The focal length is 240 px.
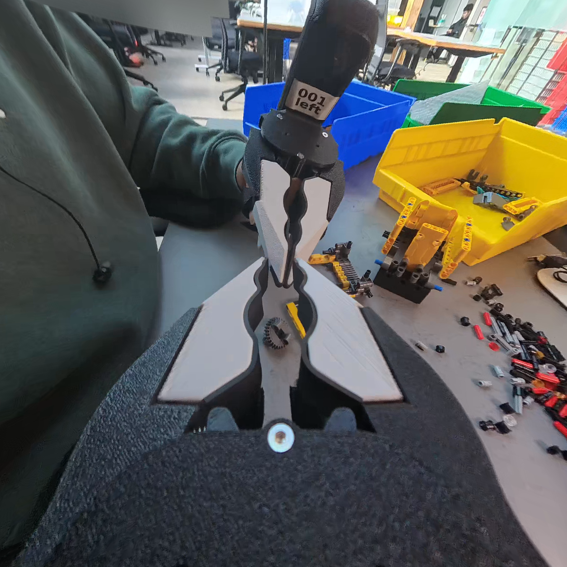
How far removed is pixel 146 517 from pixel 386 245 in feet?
0.908

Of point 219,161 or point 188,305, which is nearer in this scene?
point 188,305

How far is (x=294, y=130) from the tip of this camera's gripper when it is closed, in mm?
131

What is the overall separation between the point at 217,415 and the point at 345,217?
1.190ft

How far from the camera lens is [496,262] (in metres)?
0.330

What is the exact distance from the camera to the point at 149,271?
0.247 meters

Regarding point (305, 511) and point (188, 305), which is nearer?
point (305, 511)

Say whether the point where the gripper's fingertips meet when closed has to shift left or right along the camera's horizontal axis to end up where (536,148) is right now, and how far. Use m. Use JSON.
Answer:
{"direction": "right", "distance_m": 0.441}

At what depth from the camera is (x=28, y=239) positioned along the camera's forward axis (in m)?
0.152

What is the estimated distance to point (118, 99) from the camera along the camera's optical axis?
28.6 centimetres

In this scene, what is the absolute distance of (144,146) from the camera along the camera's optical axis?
318 mm

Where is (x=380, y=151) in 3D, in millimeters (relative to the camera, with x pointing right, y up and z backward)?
(221, 299, -539)

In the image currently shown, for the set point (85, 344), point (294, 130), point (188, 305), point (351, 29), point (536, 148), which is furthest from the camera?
point (536, 148)

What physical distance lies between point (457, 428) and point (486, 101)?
968 millimetres

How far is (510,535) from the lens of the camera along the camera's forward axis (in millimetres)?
42

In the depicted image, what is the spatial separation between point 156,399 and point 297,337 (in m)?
0.179

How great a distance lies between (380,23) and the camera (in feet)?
8.093

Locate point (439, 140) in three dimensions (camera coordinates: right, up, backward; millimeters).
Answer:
(262, 240, -400)

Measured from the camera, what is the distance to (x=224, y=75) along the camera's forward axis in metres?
3.675

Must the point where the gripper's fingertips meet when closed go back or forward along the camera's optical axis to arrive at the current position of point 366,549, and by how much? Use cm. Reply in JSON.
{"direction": "back", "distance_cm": 11.5}

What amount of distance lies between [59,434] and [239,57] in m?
3.298

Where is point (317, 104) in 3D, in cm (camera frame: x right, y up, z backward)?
(2.9, 15.1, -20.0)

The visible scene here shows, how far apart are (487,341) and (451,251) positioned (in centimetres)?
10.0

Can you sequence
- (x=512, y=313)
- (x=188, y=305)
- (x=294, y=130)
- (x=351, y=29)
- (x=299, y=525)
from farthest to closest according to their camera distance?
1. (x=512, y=313)
2. (x=188, y=305)
3. (x=294, y=130)
4. (x=351, y=29)
5. (x=299, y=525)

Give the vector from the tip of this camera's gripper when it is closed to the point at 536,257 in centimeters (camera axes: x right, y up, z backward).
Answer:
(35.3, 2.1, -18.0)

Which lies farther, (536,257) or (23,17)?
(536,257)

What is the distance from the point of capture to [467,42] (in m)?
2.352
